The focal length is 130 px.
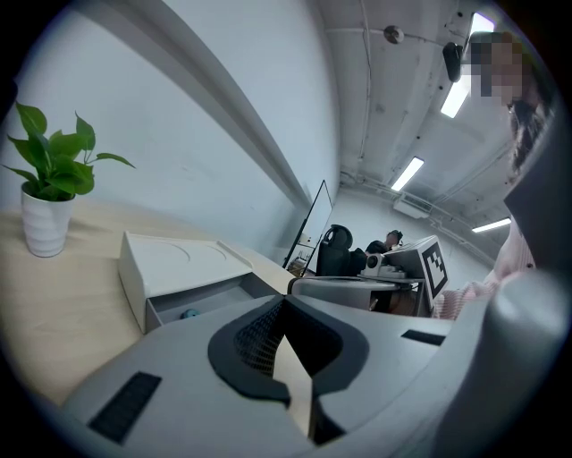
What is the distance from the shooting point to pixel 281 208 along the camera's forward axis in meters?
1.716

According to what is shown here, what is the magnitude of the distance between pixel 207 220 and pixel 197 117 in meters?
0.636

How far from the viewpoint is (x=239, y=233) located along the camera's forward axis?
3.965 feet

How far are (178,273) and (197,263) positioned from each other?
5.6cm

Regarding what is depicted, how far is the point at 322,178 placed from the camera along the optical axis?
219.7 centimetres

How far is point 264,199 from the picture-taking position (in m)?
1.346

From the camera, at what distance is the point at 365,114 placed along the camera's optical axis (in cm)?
163.4

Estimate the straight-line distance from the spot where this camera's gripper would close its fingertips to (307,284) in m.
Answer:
0.016

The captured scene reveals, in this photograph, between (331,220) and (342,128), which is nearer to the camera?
(342,128)

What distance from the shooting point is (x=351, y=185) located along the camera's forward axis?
151.97 inches

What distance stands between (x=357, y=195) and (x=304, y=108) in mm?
3547

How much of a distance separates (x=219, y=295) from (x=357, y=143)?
3.225 m

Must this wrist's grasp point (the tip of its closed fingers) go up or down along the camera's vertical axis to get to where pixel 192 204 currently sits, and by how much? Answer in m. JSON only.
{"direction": "up", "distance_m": 0.186}

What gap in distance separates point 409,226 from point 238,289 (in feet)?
15.728

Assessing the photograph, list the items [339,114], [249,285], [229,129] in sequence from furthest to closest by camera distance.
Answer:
[339,114] → [229,129] → [249,285]

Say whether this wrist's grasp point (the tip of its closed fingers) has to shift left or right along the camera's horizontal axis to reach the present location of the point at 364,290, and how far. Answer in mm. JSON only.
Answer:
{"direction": "right", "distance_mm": 64}

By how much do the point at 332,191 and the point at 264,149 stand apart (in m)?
2.687

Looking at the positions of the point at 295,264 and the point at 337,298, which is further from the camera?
the point at 295,264

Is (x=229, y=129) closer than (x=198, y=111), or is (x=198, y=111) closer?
(x=198, y=111)

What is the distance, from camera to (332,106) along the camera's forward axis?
146.7 cm

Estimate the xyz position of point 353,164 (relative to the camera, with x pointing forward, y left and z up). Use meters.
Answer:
(2.957, -1.725, 1.539)

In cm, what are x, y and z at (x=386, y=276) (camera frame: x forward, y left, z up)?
(12.9, -11.9, -5.9)

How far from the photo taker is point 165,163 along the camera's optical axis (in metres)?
0.497

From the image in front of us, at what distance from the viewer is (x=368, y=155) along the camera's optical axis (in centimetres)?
261.2

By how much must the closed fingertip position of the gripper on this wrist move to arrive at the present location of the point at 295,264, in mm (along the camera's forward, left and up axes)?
(3186, -282, -904)

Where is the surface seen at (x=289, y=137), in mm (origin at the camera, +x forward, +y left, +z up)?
(1006, -45, 741)

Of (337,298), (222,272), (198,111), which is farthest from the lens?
(198,111)
